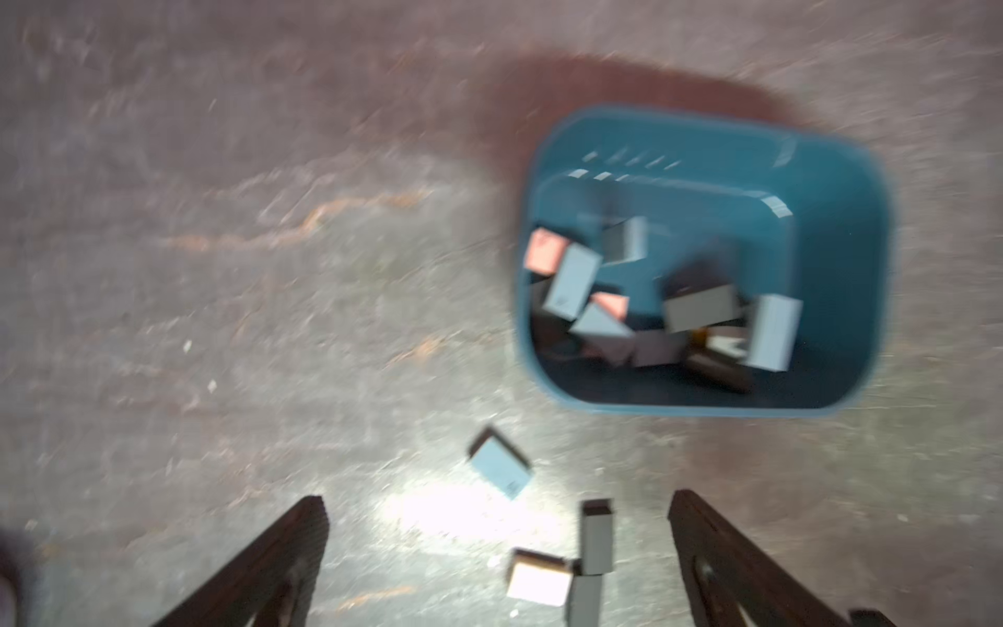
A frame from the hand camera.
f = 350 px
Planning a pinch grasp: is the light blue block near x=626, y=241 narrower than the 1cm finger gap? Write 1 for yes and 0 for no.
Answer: 0
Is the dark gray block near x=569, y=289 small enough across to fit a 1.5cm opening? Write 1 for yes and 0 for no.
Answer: 0
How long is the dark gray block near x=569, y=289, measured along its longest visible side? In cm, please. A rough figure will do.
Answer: 5
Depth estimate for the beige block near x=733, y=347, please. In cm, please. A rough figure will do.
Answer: 25
